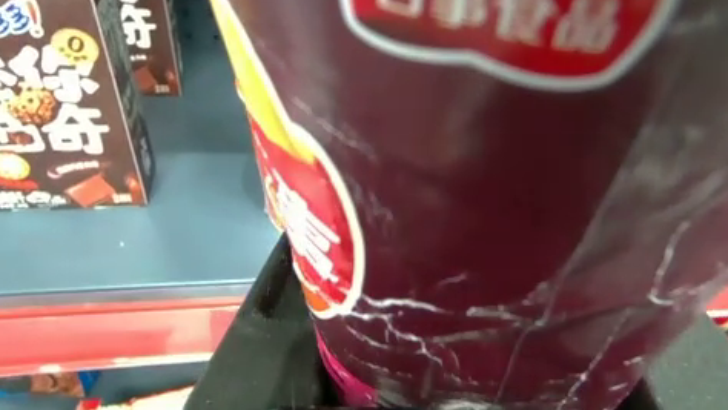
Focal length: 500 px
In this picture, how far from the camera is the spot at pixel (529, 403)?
roughly 6.8 centimetres
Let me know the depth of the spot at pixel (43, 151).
roughly 30.5 centimetres
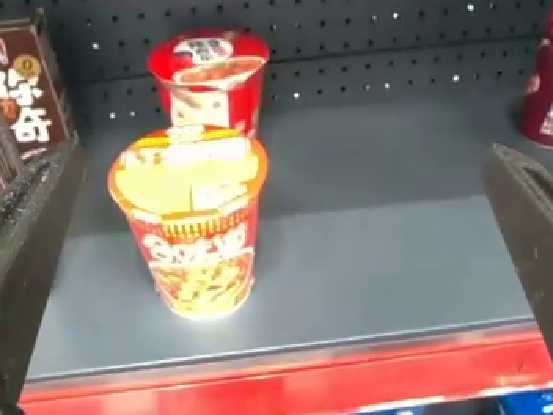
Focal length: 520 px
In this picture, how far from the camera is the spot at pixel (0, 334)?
roughly 8.0 centimetres
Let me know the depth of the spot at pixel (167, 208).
roughly 27.1 centimetres
